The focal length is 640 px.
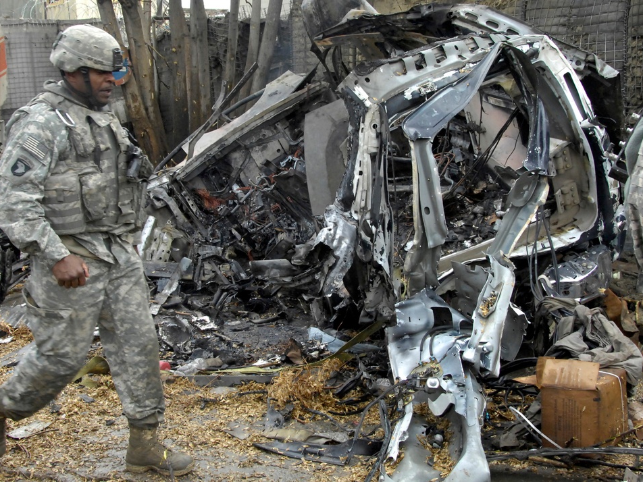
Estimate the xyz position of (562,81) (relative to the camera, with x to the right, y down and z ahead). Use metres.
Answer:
(1.75, -1.16, 4.69)

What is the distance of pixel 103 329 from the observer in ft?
10.2

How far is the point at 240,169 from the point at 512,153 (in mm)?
3096

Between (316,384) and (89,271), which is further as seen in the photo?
(316,384)

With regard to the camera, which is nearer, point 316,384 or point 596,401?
point 596,401

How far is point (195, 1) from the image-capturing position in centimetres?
1097

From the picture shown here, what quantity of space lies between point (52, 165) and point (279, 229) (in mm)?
4275

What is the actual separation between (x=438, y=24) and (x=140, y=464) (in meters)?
4.09

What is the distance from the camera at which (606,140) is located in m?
4.76

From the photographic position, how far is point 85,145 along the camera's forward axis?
9.67 ft

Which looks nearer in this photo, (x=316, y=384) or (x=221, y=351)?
(x=316, y=384)

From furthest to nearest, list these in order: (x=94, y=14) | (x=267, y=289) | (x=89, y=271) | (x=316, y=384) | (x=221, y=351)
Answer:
(x=94, y=14) > (x=267, y=289) > (x=221, y=351) > (x=316, y=384) > (x=89, y=271)

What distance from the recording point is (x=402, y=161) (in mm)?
6123

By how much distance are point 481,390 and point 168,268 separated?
3903mm

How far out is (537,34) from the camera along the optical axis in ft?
16.2

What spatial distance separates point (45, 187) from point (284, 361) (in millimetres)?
2387

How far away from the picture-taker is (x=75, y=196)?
2.93 m

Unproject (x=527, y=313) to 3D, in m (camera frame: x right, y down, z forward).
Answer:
(1.47, 0.52, 4.61)

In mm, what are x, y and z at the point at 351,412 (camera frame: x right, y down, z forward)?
(185, 1052, 3959)

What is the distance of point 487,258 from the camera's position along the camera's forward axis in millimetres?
4170

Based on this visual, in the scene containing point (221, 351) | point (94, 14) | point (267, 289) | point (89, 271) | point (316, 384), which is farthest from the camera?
point (94, 14)

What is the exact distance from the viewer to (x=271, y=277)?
556 centimetres

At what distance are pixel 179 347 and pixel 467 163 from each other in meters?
3.46
